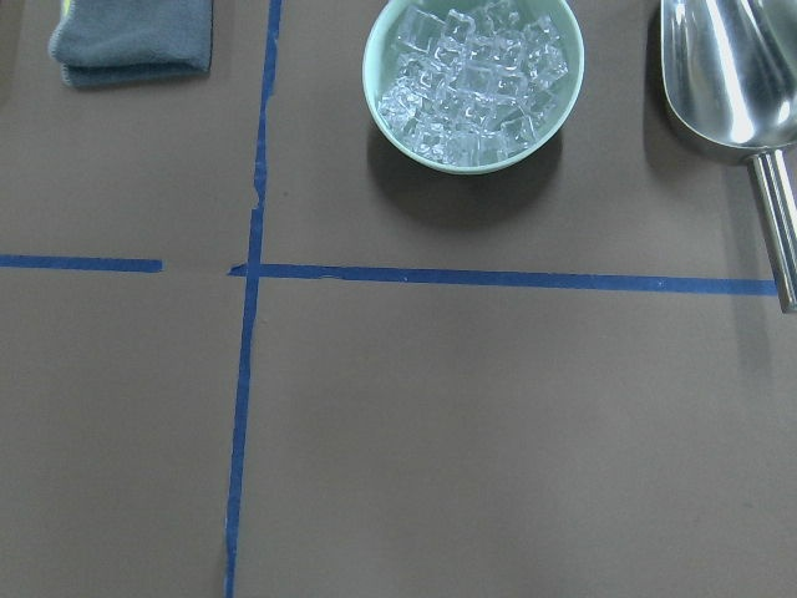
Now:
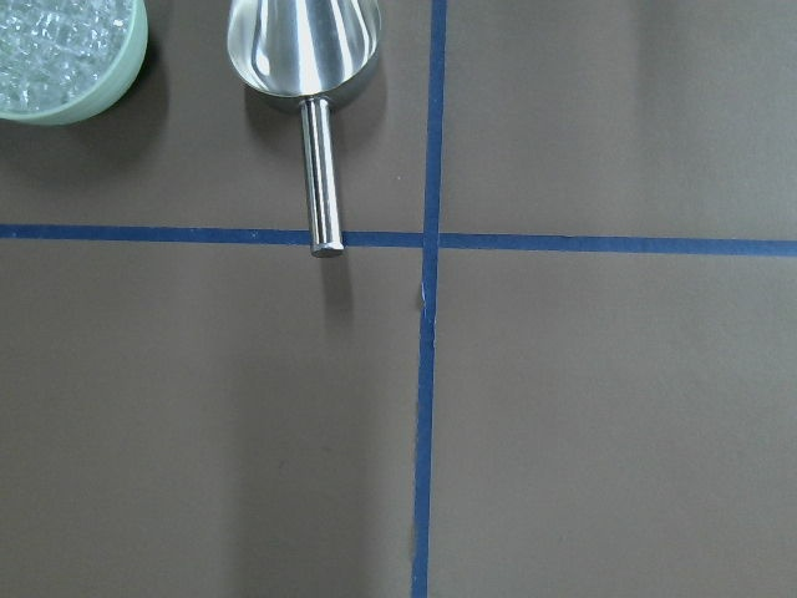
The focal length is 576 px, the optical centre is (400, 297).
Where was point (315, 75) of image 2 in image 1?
[747, 124]
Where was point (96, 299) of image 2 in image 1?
[495, 344]
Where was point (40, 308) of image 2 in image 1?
[437, 351]
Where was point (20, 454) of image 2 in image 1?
[421, 495]
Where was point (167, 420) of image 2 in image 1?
[573, 468]
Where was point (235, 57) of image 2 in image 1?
[676, 108]
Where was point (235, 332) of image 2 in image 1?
[643, 381]
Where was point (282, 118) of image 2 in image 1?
[686, 165]
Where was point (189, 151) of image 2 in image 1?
[588, 197]
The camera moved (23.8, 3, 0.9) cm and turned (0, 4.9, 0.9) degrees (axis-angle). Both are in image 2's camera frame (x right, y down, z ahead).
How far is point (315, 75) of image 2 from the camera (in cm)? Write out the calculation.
Match in image 1: (747, 124)
Lens distortion: small
Without the rotation = (747, 124) rotated by (0, -4.9, -0.9) degrees = (680, 127)
Parallax in x = 680 − 315 = 365 px
Pixels from centre = 680 − 400 = 280 px
Depth = (focal length × move right − pixels from centre × move ahead) ÷ parallax = (576 × 23.8 − 280 × 0.9) ÷ 365 = (13708.8 − 252) ÷ 365 = 13456.8 ÷ 365 = 36.9 cm
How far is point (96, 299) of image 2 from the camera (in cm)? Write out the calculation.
Match in image 1: (495, 344)
Lens distortion: small
Without the rotation = (495, 344) rotated by (0, -4.9, -0.9) degrees = (446, 342)
Parallax in x = 446 − 96 = 350 px
Pixels from centre = 446 − 400 = 46 px
Depth = (focal length × move right − pixels from centre × move ahead) ÷ parallax = (576 × 23.8 − 46 × 0.9) ÷ 350 = (13708.8 − 41.4) ÷ 350 = 13667.4 ÷ 350 = 39.0 cm
